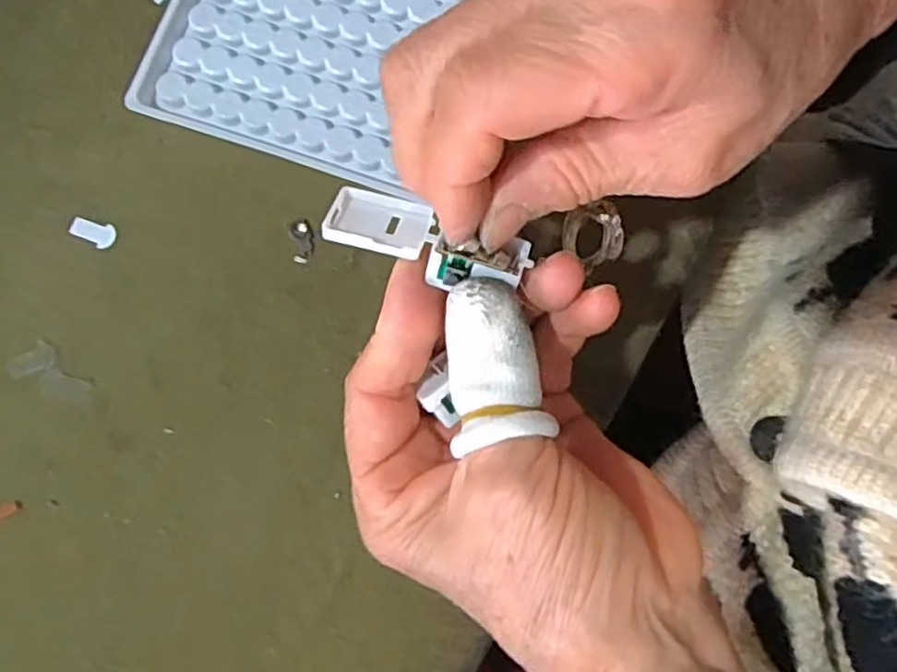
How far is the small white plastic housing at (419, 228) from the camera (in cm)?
19.2
